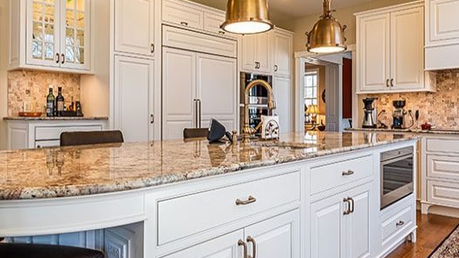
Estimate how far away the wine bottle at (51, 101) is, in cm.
377.1
